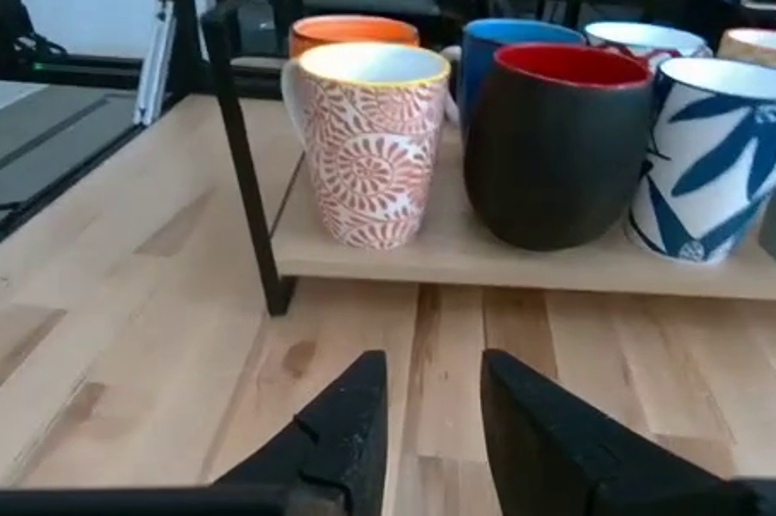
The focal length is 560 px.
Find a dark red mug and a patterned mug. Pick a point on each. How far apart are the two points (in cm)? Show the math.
Dark red mug: pixel (561, 115), depth ≈ 28.1 cm
Patterned mug: pixel (364, 87), depth ≈ 27.0 cm
Difference in the image plane ≈ 10.0 cm
Depth difference = 28.1 - 27.0 = 1.1 cm
Total distance = √(difference in the image plane² + depth difference²) = √(10.0² + 1.1²) = 10.1 cm
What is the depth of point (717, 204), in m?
0.312
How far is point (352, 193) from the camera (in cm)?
31.1
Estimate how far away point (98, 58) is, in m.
0.739
